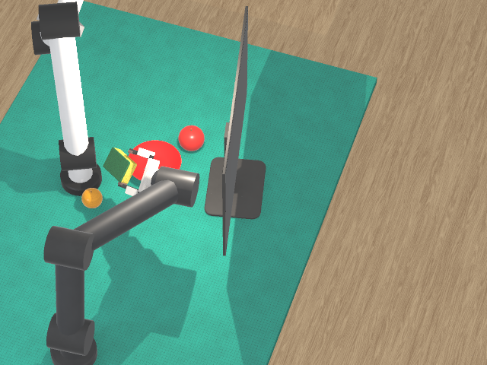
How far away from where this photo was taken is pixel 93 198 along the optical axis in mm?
4058

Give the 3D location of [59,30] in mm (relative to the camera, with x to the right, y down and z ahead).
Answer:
(-491, -406, 3646)

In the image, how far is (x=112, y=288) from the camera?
393.0 centimetres

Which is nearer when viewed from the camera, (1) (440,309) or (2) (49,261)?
(2) (49,261)

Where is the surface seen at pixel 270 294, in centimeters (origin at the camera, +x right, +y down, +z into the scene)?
(7.8, 32.2, 392.1)

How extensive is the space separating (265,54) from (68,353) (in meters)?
1.292

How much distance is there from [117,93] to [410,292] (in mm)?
1256

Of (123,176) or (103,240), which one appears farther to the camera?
(123,176)

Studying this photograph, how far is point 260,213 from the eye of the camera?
13.415ft

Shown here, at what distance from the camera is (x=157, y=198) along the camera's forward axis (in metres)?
3.690

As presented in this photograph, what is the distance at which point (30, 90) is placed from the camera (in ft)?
14.366

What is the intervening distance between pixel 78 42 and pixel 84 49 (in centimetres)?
3.5

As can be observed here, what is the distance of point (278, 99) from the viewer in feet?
14.312

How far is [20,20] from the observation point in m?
5.541

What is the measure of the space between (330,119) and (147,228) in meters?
0.705

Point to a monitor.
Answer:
(236, 170)

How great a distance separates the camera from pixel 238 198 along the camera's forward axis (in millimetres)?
4115
